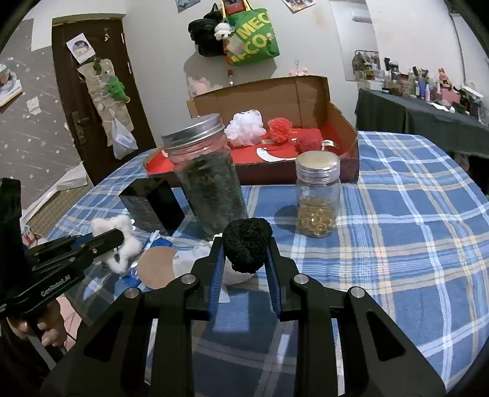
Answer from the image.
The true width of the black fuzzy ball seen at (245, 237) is 2.5 cm.
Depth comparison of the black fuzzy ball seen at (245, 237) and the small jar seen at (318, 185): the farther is the small jar.
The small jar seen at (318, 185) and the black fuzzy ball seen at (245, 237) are 8.1 cm apart.
